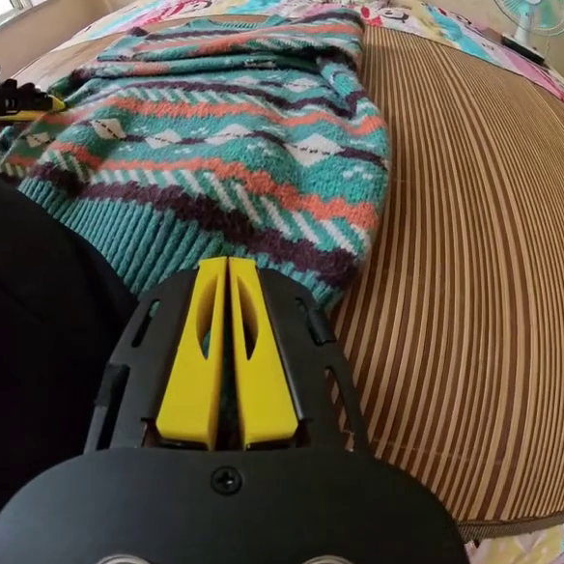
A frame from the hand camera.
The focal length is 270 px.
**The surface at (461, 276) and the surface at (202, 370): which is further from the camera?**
The surface at (461, 276).

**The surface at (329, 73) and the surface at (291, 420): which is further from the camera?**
The surface at (329, 73).

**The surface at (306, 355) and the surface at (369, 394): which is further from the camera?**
The surface at (369, 394).

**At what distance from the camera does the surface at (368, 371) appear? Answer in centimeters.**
Around 16.0 centimeters.

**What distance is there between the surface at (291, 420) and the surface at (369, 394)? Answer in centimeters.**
Around 10.6 centimeters.

